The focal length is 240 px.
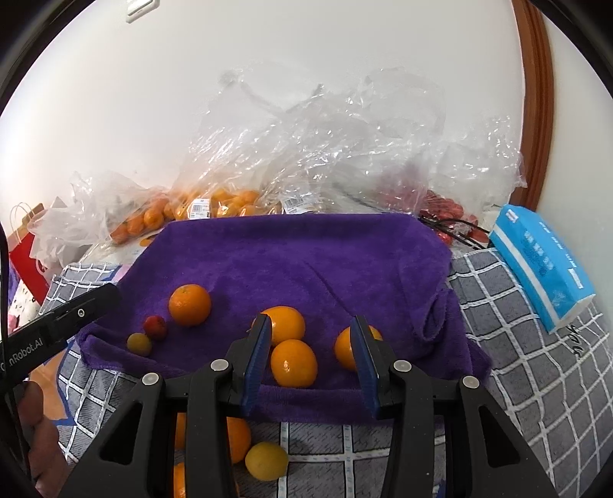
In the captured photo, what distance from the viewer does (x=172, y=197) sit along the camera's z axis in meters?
0.37

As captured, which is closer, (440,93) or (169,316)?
(169,316)

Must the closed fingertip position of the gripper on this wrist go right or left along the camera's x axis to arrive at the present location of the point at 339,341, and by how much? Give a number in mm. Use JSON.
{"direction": "right", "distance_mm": 19}

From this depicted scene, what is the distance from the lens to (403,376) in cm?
7.0

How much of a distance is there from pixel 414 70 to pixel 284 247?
14.54 inches

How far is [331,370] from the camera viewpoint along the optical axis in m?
0.16

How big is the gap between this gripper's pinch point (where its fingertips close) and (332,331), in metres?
0.06

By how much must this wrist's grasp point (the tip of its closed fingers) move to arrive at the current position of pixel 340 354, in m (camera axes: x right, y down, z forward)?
(0.019, 0.027, 0.023)

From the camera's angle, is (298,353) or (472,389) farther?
(298,353)

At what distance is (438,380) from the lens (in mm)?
69

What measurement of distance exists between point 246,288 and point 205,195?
7.88 inches

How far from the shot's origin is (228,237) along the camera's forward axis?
0.29 meters

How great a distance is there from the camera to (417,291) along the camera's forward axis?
192 mm

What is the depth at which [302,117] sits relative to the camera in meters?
0.30

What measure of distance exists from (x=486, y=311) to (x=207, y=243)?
0.33m

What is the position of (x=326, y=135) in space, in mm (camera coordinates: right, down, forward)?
(19, -153, 259)

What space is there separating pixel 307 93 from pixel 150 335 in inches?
15.66

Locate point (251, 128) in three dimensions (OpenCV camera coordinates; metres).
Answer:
(-0.088, -0.198, 0.307)

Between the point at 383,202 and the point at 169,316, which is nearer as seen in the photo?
the point at 169,316

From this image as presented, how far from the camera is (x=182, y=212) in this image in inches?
14.04

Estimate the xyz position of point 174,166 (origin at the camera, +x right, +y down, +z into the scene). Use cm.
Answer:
(-27.4, -19.1, 39.2)

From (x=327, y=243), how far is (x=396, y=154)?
0.13 metres

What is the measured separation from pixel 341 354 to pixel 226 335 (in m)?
0.10

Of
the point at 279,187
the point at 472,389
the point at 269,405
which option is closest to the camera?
the point at 472,389

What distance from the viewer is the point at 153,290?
0.23 meters

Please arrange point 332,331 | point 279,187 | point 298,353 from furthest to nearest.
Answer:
point 279,187
point 332,331
point 298,353

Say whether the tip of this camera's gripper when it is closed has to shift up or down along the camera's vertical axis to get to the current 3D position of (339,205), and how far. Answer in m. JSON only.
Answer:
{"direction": "up", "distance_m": 0.106}
